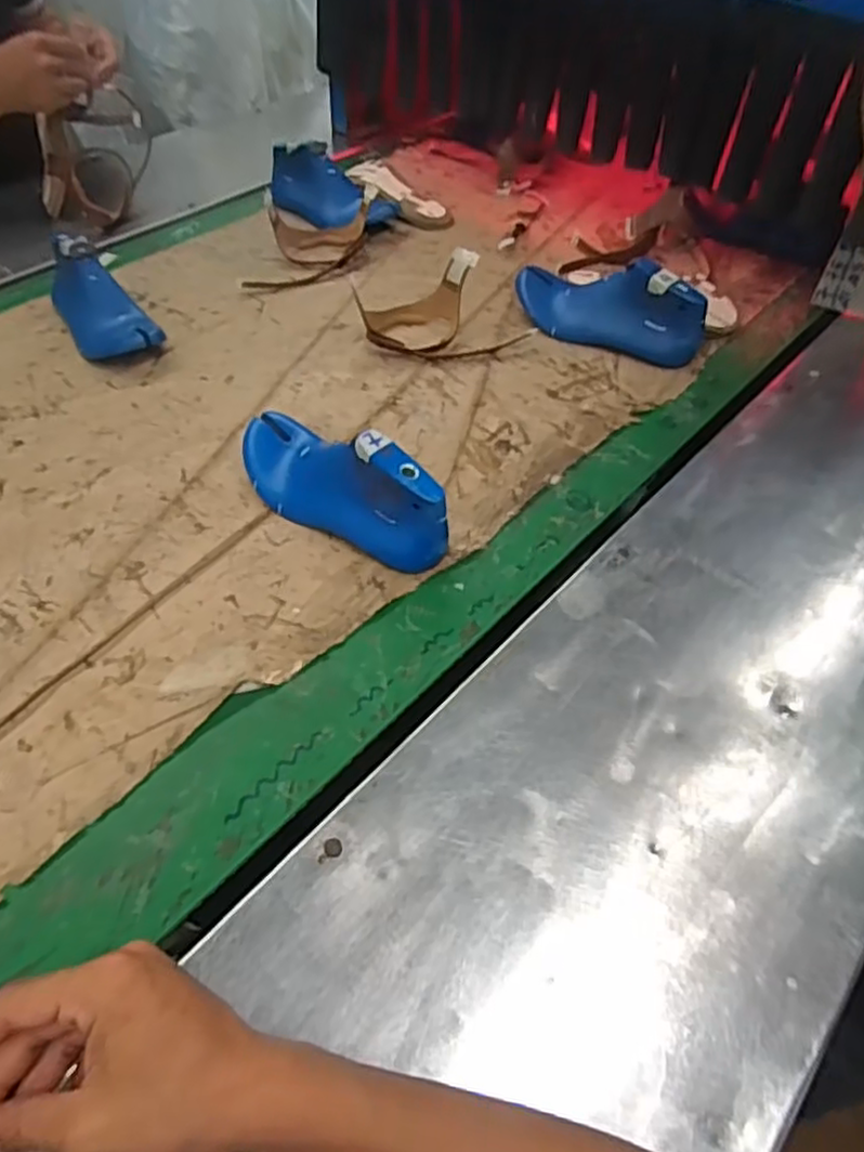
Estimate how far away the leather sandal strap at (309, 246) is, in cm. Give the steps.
Edge pixels: (241, 286), (376, 191)
Actual span ≈ 22.0 cm
Span in pixels = sqrt((376 - 241)^2 + (286 - 191)^2) = 165 px
Focal length ≈ 730 px
Distance from the camera = focal length * actual span / span in pixels = 730 * 22.0 / 165 = 97.3 cm
